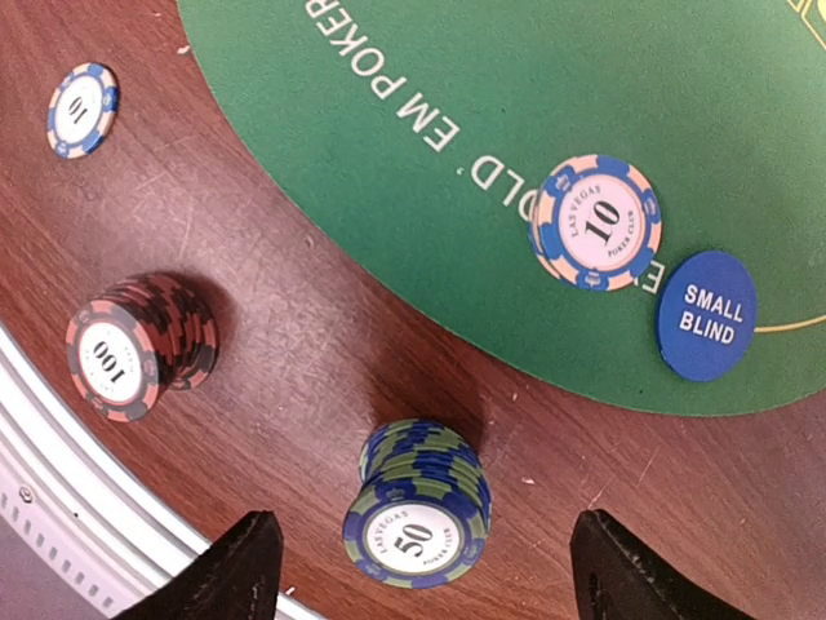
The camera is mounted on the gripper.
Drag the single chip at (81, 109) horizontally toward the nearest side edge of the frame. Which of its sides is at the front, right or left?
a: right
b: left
b
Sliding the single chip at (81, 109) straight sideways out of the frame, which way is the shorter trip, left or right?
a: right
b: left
b
